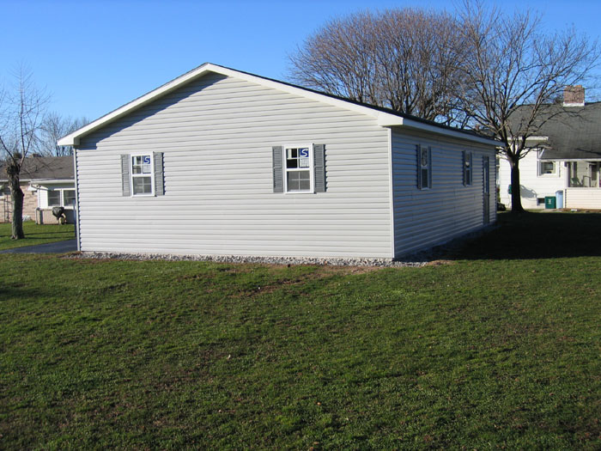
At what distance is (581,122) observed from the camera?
3216cm

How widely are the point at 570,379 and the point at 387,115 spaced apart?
755 centimetres

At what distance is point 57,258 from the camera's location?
49.7ft

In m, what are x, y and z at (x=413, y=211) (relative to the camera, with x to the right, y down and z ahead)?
(2.59, -0.32, 13.58)

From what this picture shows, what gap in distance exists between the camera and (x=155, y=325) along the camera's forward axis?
8.07m

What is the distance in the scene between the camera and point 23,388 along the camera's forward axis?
18.9 feet

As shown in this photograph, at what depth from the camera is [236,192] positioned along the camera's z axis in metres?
13.9

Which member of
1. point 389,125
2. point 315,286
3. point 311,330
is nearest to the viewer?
point 311,330

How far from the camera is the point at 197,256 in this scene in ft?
46.9

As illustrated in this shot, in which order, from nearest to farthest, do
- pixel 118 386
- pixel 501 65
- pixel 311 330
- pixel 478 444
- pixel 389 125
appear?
pixel 478 444 → pixel 118 386 → pixel 311 330 → pixel 389 125 → pixel 501 65

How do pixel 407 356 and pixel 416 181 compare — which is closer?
pixel 407 356

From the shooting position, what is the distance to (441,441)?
4.32 m

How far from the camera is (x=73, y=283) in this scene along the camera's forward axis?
1116 cm

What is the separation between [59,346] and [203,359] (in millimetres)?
1958

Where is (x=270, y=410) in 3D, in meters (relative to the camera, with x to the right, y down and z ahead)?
(-0.25, 1.57, 5.03)

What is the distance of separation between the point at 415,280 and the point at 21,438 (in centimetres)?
718

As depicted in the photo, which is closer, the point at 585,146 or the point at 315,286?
the point at 315,286

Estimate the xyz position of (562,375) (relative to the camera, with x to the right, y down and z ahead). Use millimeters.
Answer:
(2445, 1401, 5520)

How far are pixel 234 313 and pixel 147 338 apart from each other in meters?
1.48

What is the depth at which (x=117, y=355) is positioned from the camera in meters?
6.79

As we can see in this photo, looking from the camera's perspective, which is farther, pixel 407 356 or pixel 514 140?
pixel 514 140

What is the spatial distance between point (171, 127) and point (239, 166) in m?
2.09

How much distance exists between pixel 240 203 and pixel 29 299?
5.33 metres
